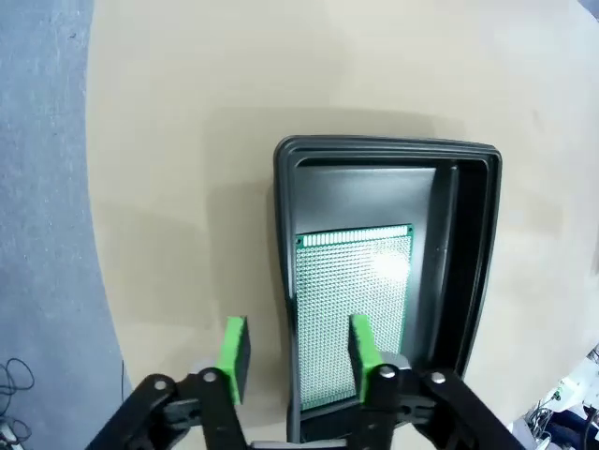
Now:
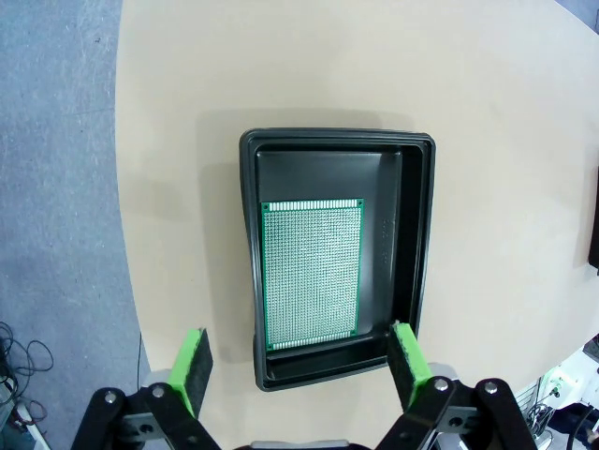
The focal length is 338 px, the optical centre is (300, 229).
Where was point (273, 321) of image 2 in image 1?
[307, 375]
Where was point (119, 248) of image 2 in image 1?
[97, 260]
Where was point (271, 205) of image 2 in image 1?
[306, 239]
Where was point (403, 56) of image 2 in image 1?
[454, 50]
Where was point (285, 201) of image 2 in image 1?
[323, 232]
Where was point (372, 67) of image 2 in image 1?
[423, 59]
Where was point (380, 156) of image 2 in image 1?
[434, 172]
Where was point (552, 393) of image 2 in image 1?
[554, 397]
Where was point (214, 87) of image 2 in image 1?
[228, 75]
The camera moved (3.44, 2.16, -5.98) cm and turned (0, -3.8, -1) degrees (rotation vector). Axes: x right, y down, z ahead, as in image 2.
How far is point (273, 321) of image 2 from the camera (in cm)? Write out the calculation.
Match in image 1: (307, 375)
Lens distortion: too large to triangulate
Depth ≈ 25.3 cm
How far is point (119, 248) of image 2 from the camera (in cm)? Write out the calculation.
Match in image 1: (97, 260)
Lens distortion: too large to triangulate
Depth ≈ 101.9 cm
